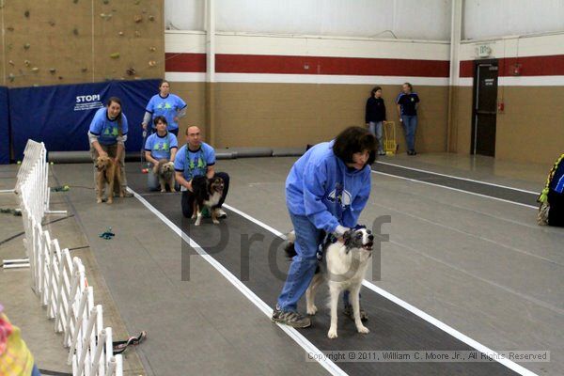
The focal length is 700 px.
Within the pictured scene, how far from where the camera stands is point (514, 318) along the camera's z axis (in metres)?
5.81

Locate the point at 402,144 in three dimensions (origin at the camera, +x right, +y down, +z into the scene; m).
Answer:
(3.49, -1.26, 20.33)

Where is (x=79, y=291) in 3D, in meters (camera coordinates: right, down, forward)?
(-1.32, 0.68, 4.57)

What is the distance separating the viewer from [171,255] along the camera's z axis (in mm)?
7906

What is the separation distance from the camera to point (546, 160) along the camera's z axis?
17.3 m

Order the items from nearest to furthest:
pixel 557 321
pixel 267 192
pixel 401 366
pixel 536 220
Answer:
pixel 401 366 < pixel 557 321 < pixel 536 220 < pixel 267 192

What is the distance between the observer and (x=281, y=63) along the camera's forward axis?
62.6 ft

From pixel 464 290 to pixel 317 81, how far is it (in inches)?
532

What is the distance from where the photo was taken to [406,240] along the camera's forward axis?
8656 millimetres

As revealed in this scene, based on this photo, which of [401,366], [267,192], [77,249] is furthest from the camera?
[267,192]

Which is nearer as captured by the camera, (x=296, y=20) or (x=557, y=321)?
(x=557, y=321)

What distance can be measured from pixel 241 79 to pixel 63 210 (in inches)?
357

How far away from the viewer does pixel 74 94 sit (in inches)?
659

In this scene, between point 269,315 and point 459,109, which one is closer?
point 269,315

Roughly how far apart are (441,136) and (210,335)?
1657 centimetres

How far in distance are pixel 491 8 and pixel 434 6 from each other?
6.37 feet

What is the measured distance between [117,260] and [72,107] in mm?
10077

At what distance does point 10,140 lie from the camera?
648 inches

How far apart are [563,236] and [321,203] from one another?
500 centimetres

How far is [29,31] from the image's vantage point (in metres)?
16.4

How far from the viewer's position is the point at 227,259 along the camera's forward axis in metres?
7.73

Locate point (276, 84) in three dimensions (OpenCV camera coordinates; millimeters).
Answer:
(-140, -2821, 19109)

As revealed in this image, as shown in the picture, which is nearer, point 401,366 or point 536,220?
point 401,366
